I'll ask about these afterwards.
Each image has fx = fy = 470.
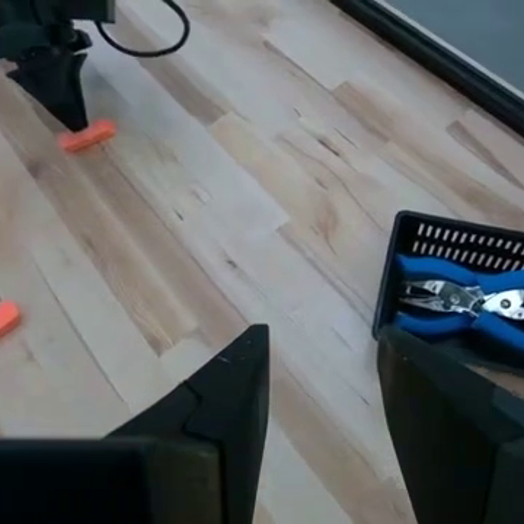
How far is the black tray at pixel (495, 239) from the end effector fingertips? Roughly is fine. About 31 cm
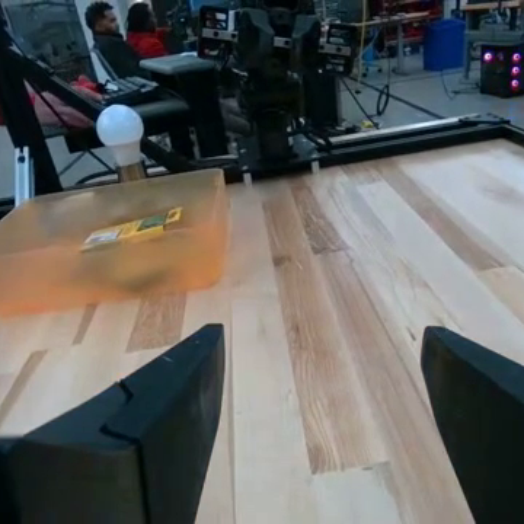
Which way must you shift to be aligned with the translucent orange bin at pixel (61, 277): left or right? Left
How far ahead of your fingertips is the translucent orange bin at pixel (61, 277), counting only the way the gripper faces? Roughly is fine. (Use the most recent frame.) About 32 cm
